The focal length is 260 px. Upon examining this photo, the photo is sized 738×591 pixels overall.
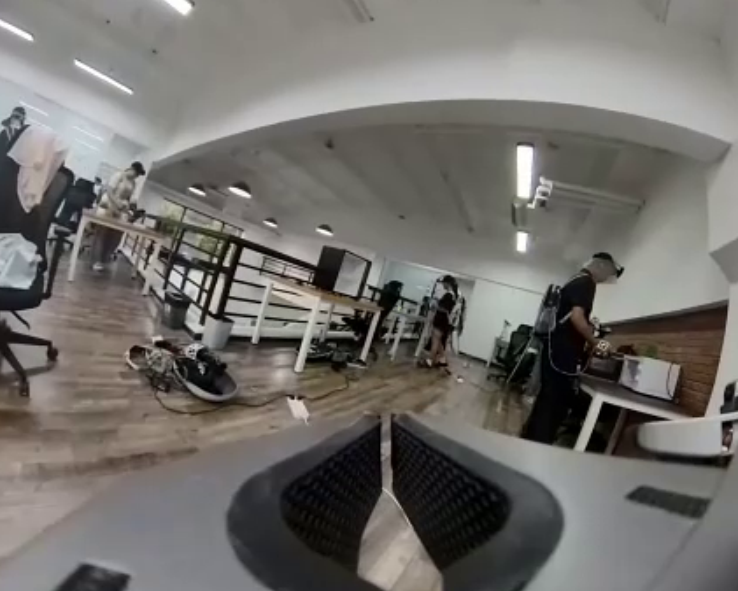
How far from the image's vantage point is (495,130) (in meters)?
2.716

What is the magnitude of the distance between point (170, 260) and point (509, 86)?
157.74 inches

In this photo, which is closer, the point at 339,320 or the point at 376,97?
the point at 376,97

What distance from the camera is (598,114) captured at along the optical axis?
3.127ft

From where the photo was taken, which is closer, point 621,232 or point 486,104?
point 486,104

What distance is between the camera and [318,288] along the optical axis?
283.3 centimetres

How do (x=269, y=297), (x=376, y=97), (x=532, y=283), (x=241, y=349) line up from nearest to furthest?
(x=376, y=97) → (x=241, y=349) → (x=269, y=297) → (x=532, y=283)

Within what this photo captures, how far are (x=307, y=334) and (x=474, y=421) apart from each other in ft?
5.915

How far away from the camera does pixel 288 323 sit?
3393 mm

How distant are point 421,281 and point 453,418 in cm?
394.7

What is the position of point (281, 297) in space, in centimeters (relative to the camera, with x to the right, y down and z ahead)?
(-109.7, 2.7, 324.2)

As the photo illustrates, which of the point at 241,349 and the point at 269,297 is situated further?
the point at 269,297

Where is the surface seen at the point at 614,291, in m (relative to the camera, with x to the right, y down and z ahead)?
(3.340, -0.006, 2.786)

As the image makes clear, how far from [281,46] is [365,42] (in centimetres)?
152.9

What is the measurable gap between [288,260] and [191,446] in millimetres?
2333

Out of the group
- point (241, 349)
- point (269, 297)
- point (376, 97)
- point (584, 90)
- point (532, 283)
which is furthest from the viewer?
point (532, 283)

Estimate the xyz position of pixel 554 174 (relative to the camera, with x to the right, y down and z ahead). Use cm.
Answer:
(248.6, -161.5, 286.4)

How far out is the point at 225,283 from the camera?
2.488m

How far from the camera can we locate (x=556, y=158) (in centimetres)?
257.0

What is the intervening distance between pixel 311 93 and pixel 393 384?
309.5cm

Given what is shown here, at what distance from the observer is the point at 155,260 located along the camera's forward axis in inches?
114.96

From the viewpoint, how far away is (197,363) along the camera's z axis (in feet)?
4.956

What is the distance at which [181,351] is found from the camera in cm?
164.5
